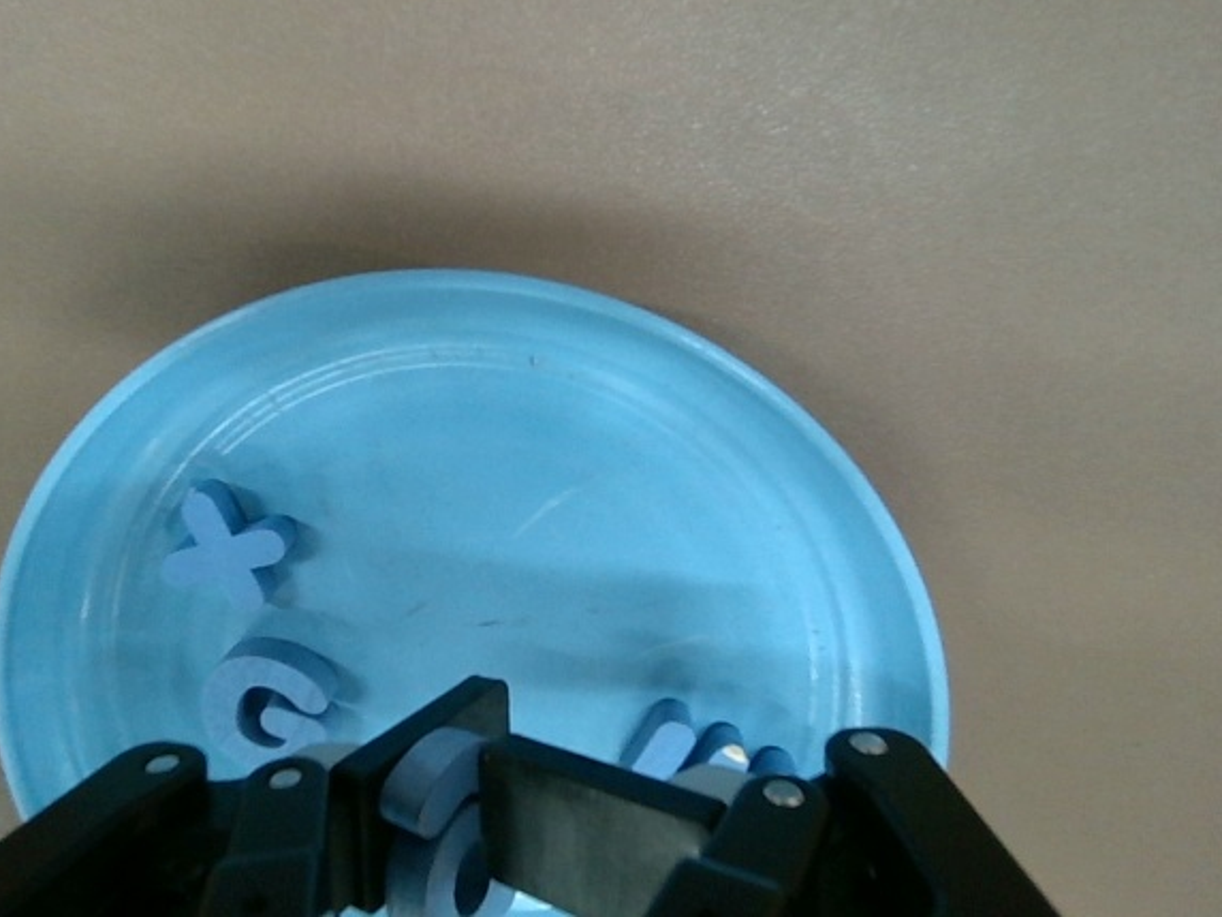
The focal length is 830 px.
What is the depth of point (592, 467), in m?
0.17
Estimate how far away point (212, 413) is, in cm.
17.1
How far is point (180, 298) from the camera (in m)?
0.17
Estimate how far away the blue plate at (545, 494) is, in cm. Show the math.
Actual size ≈ 17.0 cm
Edges: (7, 554), (881, 506)
Size in pixels = sqrt((881 - 7)^2 + (554 - 506)^2) = 875 px
Depth = focal length * actual size / size in pixels = 830 * 17.0 / 875 = 16.1 cm
